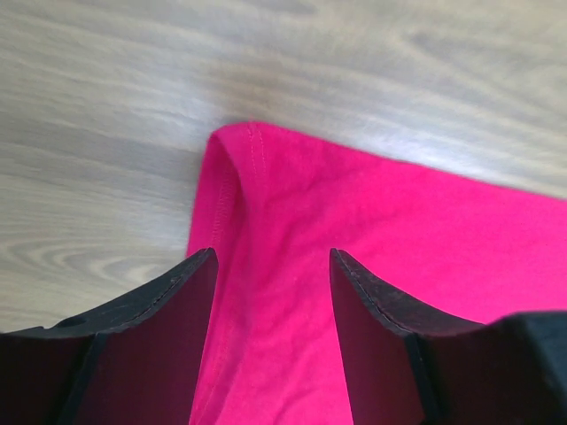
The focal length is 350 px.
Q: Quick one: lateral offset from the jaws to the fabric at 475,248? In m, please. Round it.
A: About 0.13 m to the right, I think.
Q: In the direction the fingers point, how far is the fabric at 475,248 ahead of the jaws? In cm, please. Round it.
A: About 4 cm.
